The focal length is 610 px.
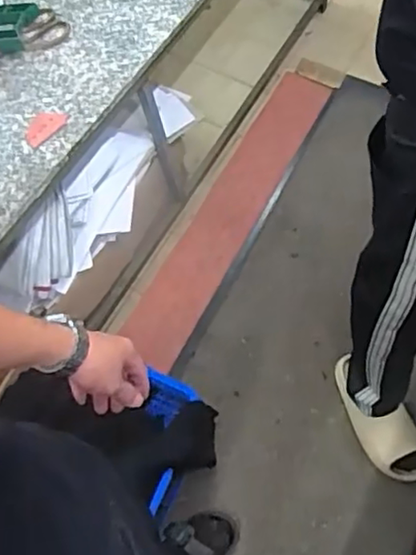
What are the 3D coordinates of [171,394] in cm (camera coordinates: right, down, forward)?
(-7.3, 24.1, 143.7)

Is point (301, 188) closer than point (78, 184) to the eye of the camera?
No

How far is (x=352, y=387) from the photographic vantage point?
1.31 m

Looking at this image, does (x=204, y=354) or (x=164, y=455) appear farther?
(x=204, y=354)

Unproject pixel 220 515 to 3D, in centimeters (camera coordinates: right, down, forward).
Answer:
(3.3, 47.2, 139.4)

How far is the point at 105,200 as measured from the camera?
1.42 meters

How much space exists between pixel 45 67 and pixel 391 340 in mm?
845

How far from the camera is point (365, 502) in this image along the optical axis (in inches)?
53.62

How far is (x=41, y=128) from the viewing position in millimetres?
1137

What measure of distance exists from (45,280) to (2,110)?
361mm

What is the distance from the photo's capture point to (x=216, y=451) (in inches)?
57.09

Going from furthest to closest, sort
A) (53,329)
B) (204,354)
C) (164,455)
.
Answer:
(204,354)
(164,455)
(53,329)

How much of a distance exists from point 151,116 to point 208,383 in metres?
0.64

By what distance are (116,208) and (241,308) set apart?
1.313ft

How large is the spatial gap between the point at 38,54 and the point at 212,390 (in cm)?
84.7

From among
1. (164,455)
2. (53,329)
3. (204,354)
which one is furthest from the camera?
(204,354)

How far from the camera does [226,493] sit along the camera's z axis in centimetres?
142.7

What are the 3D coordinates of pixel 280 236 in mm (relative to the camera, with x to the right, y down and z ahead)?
(193, -114, 1607)

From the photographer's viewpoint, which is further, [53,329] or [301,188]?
[301,188]

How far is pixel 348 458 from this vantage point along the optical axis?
1.40 m

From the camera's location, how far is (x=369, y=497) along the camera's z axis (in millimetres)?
1361

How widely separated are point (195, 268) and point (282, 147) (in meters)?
0.45

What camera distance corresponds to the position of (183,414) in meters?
1.37
